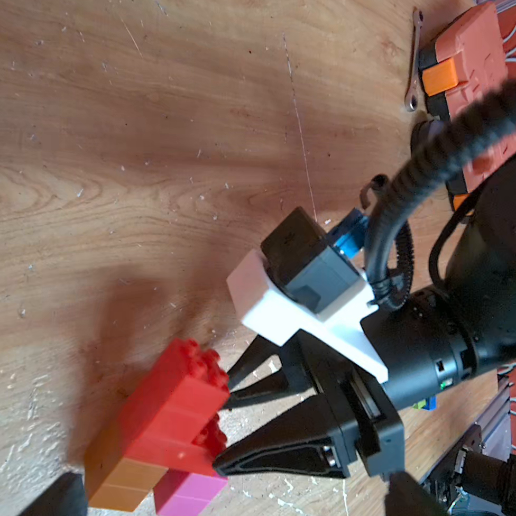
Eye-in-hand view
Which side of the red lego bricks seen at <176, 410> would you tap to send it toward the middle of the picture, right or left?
left
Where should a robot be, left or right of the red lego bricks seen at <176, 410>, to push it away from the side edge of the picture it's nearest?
left
